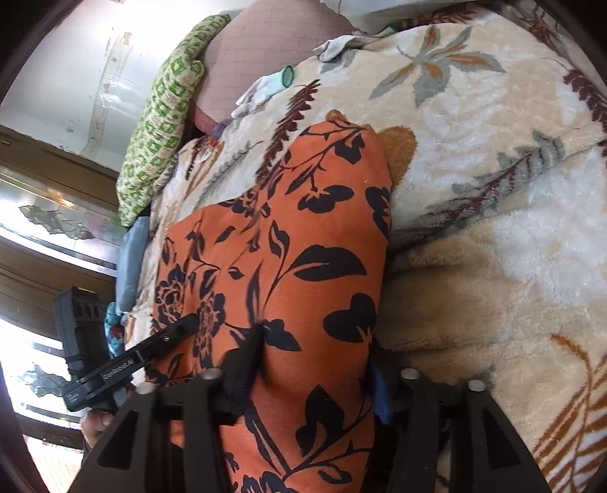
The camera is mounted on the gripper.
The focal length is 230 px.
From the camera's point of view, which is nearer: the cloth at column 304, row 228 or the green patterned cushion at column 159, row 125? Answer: The cloth
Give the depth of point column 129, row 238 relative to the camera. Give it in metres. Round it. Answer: 0.62 m
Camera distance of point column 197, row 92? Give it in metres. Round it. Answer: 0.41 m
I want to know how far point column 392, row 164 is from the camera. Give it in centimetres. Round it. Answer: 16 cm
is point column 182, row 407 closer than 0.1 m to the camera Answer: Yes
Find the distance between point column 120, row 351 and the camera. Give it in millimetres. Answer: 574 mm
